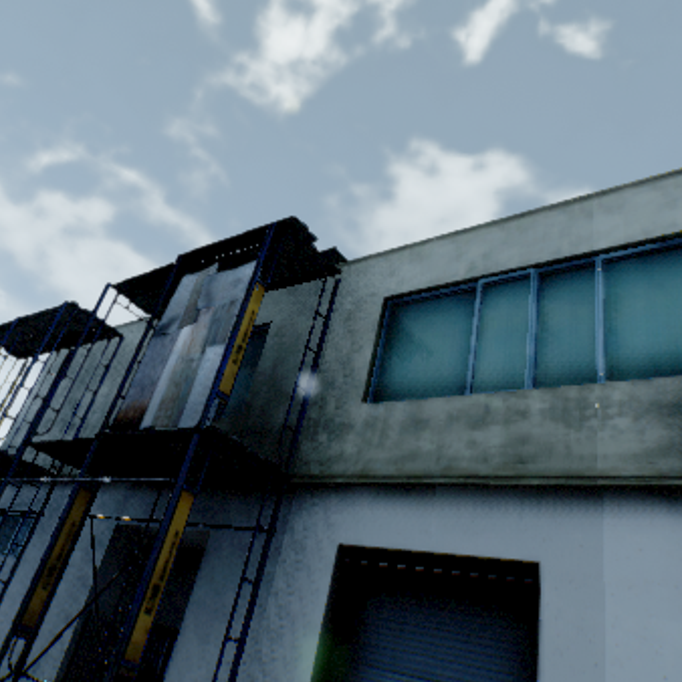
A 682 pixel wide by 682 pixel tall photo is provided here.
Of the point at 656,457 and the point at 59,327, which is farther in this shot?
the point at 59,327

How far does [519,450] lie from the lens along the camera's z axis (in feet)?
33.1

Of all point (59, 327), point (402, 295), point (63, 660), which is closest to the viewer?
point (402, 295)

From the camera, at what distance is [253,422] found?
46.9ft

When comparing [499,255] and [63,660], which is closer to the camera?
[499,255]

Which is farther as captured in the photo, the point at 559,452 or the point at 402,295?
the point at 402,295

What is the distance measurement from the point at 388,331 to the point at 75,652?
31.0ft

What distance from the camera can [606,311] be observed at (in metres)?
10.5

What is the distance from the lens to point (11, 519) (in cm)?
1973

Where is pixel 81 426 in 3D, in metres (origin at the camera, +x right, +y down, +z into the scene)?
(-7.14, 2.24, 17.94)

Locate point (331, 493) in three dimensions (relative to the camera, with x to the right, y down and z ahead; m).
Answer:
(-0.21, 2.59, 12.18)

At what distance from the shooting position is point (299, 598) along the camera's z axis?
11.6 metres

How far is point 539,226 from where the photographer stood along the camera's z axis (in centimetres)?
1185

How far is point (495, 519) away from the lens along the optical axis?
1002 cm

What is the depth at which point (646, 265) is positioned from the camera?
10406mm

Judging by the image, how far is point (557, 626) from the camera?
8.89 meters

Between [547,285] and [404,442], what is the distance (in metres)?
3.65

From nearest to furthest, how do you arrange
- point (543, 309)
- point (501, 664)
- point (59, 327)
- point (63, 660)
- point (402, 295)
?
point (501, 664), point (543, 309), point (402, 295), point (63, 660), point (59, 327)

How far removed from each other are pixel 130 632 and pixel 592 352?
7669 mm

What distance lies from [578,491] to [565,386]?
1.48m

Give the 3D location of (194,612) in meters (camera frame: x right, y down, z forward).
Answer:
(-2.77, 4.88, 12.92)

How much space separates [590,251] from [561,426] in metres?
3.06

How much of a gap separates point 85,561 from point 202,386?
24.0 feet
